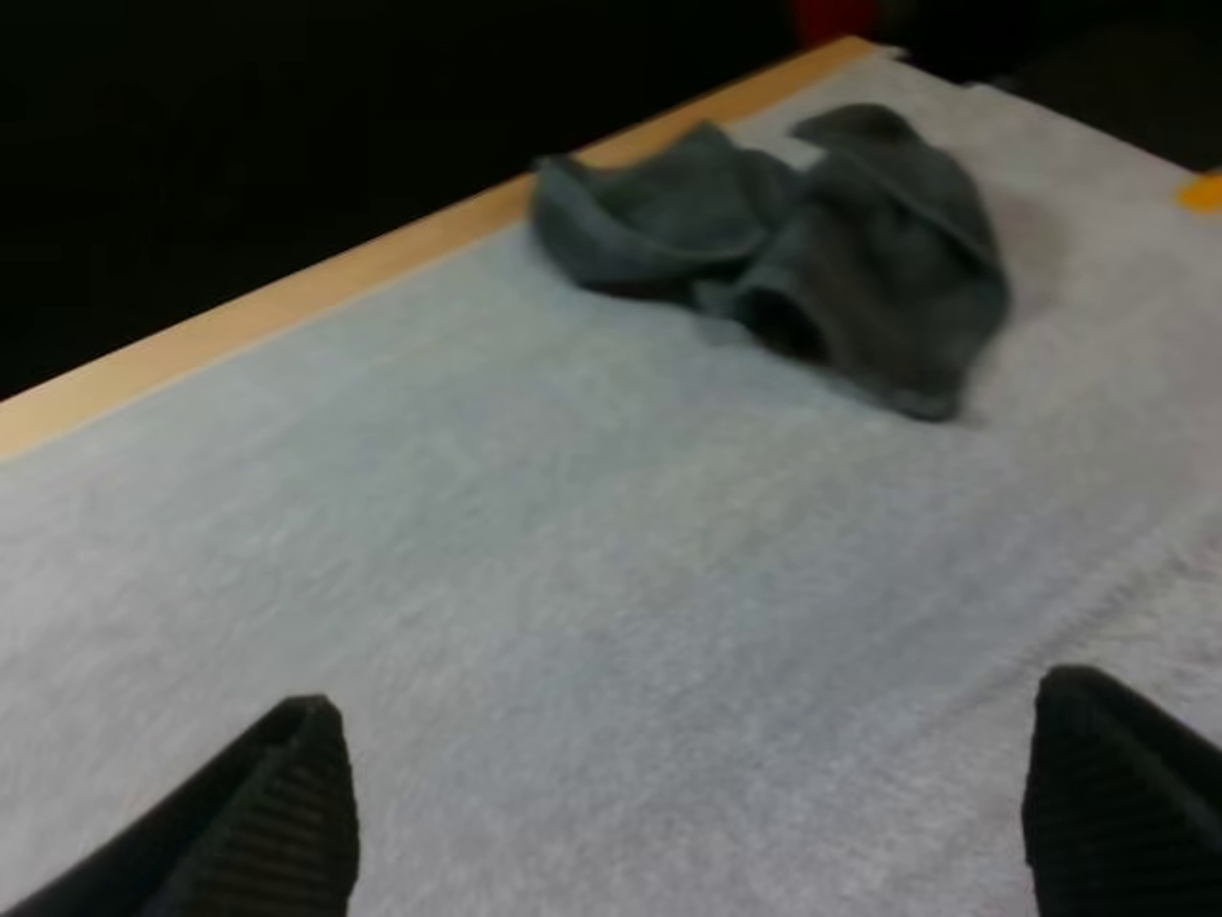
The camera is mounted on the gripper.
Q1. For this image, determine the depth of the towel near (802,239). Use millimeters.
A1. 612 millimeters

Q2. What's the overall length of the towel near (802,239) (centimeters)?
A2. 22.2 centimeters

